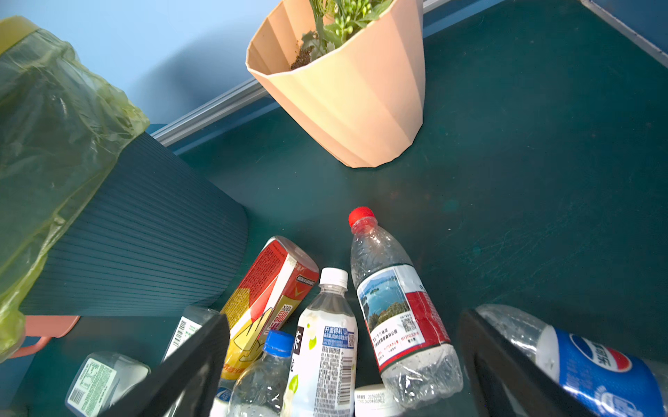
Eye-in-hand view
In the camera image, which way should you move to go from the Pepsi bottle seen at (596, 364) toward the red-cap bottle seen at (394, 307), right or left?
Left.
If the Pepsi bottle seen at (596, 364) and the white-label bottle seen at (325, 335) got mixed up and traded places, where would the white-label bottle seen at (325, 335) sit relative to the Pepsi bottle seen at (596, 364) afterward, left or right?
Right.
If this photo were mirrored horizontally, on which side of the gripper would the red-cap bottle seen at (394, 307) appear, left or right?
Left.
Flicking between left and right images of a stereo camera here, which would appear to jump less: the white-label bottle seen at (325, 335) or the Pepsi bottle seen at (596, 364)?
The white-label bottle.
